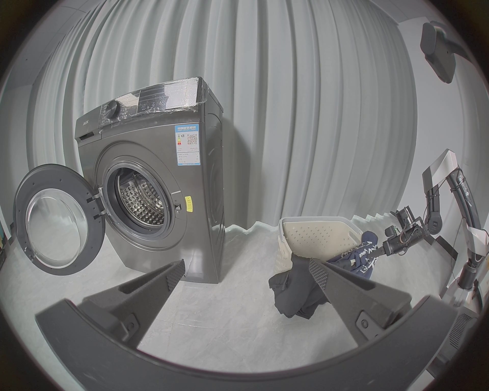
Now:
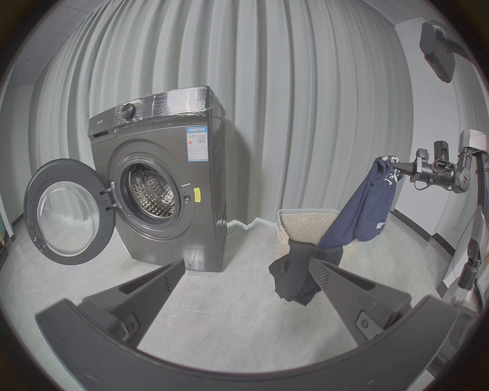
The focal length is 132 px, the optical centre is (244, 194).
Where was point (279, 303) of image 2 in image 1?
[280, 317]
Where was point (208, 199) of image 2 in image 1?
[201, 207]
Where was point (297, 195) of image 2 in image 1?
[299, 199]
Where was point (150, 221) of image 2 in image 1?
[141, 229]
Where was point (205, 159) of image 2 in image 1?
[197, 162]
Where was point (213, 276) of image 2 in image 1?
[210, 288]
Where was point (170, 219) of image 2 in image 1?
[161, 229]
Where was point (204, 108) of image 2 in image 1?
[195, 103]
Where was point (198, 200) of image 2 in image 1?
[190, 209]
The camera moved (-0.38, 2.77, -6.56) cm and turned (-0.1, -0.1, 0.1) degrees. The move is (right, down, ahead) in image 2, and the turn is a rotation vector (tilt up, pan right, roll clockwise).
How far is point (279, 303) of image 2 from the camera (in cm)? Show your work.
Same point in image 1: (280, 317)
Lens distortion: too large to triangulate
Depth by eye ≈ 53.0 cm
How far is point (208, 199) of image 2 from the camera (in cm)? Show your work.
Same point in image 1: (201, 207)
Lens distortion: small
Without the rotation = (201, 207) rotated by (0.1, 0.1, -0.1) degrees = (201, 207)
Shift in y = 207 - 199 = 8 px, too small to triangulate
Depth by eye ≈ 48.5 cm
